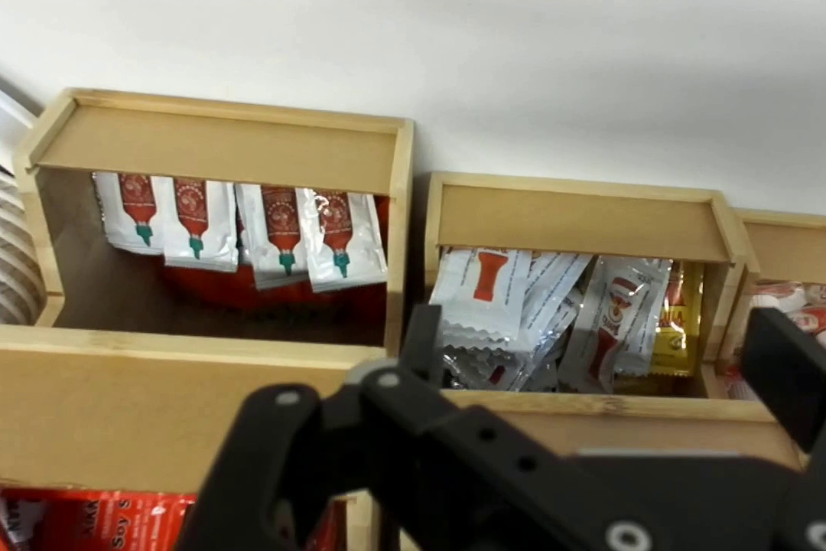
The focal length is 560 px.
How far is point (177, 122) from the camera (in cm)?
26.6
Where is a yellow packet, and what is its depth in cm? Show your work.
Position in the image: (674, 347)
Endpoints: (673, 374), (684, 262)
Span in the image = sqrt((684 - 673)^2 + (374 - 262)^2) = 113 px
Real span ≈ 6.5 cm
Distance = focal length * real span / span in the image = 560 * 6.5 / 113 = 32.2 cm
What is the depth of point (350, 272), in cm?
28.1
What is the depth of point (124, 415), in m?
0.185
